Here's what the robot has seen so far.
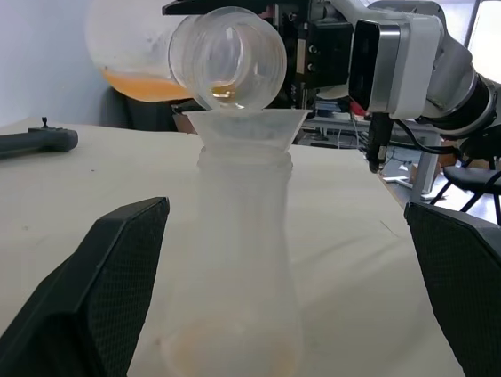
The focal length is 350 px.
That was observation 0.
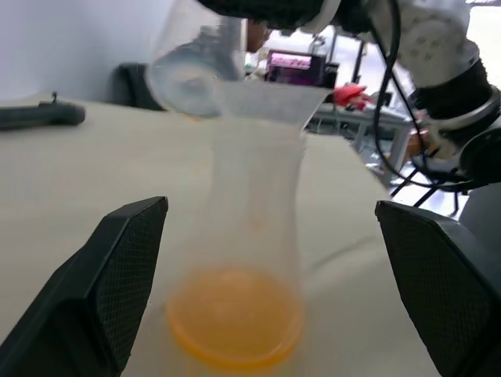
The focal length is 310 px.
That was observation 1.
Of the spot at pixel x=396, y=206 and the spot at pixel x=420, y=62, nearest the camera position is the spot at pixel x=396, y=206.
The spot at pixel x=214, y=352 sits 17.2 cm from the camera.
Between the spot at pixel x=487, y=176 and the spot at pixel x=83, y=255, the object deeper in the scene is the spot at pixel x=487, y=176.
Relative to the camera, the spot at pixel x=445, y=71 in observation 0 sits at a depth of 26.2 cm.
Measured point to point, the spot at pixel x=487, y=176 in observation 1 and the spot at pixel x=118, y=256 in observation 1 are 35.7 cm apart.
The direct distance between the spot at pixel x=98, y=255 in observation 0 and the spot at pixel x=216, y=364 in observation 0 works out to 16.4 cm.
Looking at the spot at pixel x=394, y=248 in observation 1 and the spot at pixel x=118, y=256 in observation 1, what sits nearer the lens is the spot at pixel x=118, y=256 in observation 1.
